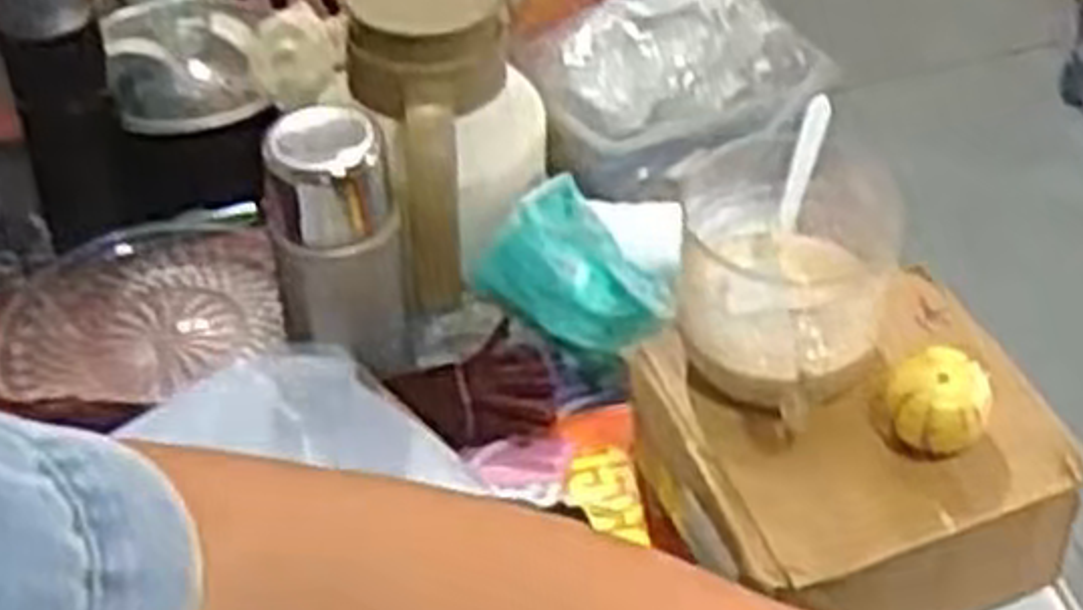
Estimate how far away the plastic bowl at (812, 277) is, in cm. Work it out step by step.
Edges: (790, 126), (790, 430)
Real span ≈ 16.2 cm
Apparent span = 430 - 126 = 304 px
Focal length ≈ 1570 px
Distance = focal length × real span / apparent span = 1570 × 16.2 / 304 = 83.7 cm
